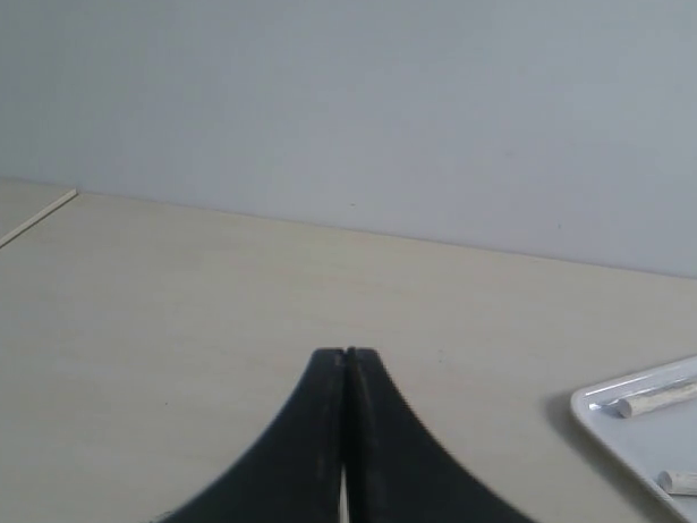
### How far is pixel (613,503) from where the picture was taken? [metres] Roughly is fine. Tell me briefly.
Measured from the camera, pixel (613,503) is 0.38 m away.

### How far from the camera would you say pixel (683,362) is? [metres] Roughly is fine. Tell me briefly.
From where the picture was taken, pixel (683,362) is about 0.52 m away.

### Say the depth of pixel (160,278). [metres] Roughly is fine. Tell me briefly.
From the viewpoint of this photo, pixel (160,278) is 0.56 m away.

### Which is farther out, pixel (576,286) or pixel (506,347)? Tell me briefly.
Checking pixel (576,286) against pixel (506,347), the farther from the camera turns out to be pixel (576,286).

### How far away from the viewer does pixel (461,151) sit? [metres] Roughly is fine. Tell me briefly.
Pixel (461,151) has a depth from the camera of 0.65 m.

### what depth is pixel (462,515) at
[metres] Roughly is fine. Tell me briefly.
From the viewpoint of this photo, pixel (462,515) is 0.06 m away.

